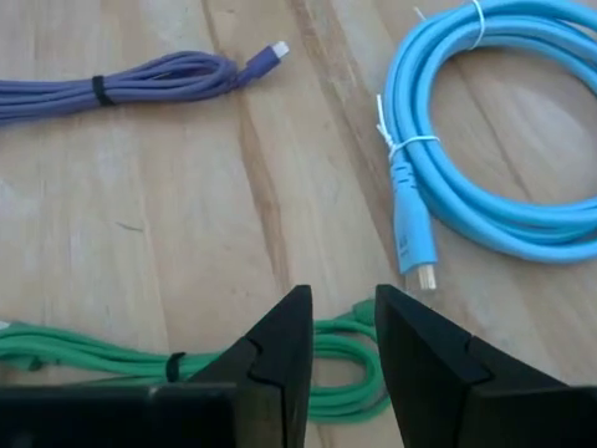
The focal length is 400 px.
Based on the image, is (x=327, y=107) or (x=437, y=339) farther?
(x=327, y=107)

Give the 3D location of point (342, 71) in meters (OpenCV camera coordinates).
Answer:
(0.023, -0.080, 0.212)

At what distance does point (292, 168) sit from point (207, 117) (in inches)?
2.06

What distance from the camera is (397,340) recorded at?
0.09 m

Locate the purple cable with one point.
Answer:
(77,92)

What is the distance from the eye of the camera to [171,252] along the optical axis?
17.2 centimetres

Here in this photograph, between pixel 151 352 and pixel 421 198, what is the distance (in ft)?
0.40

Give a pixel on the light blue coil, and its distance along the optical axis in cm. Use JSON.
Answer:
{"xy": [550, 125], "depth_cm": 19.5}

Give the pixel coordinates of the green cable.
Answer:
(90,365)

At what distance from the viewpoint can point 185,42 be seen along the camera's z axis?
22.3cm

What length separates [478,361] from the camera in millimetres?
64

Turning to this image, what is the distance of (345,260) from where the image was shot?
169mm

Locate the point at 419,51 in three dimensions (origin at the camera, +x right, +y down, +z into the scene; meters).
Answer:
(0.057, -0.082, 0.190)

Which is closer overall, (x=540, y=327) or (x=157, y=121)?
(x=540, y=327)

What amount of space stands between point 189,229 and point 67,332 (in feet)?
0.20

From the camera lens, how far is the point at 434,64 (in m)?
0.19

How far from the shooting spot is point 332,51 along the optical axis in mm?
218

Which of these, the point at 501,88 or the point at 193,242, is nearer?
the point at 193,242

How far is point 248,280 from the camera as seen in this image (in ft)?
0.55

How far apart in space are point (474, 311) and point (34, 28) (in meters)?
0.27
